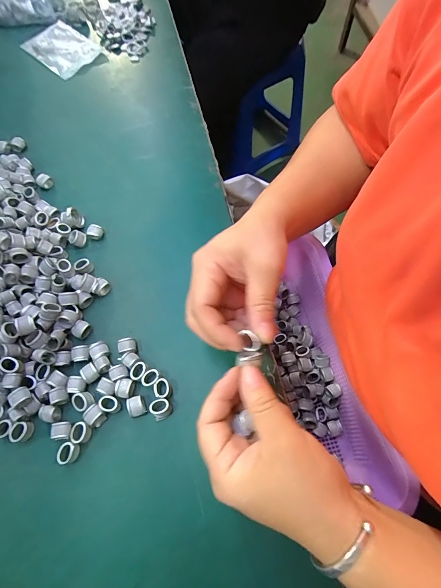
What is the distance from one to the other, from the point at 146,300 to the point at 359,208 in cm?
21.5

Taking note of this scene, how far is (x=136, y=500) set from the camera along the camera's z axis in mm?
250

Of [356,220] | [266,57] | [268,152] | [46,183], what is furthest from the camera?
[268,152]

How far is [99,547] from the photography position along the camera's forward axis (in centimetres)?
23.8

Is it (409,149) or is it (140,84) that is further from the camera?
(140,84)

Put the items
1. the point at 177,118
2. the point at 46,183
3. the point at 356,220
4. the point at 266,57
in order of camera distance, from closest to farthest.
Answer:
the point at 356,220
the point at 46,183
the point at 177,118
the point at 266,57

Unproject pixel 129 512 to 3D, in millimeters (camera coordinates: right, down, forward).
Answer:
(-72, 172, 247)

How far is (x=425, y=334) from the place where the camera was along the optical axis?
17.7cm

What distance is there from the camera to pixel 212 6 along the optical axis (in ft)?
2.486

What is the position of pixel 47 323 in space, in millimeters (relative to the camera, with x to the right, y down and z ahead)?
(-162, 28, 293)

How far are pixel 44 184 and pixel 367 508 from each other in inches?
17.44

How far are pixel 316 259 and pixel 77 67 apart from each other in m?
0.451

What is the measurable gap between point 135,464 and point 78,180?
0.328 meters

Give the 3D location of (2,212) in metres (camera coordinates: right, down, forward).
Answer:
(-0.235, -0.088, 0.338)

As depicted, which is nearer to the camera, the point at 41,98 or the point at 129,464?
the point at 129,464

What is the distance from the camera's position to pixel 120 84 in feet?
1.480

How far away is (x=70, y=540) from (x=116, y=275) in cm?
23.0

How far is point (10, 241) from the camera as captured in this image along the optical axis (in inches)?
12.17

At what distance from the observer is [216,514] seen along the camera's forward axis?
0.243m

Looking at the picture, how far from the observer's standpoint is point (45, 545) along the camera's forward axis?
23.9cm

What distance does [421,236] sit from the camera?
17.7 centimetres

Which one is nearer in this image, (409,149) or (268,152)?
(409,149)

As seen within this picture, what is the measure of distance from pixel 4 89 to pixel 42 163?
8.81 inches
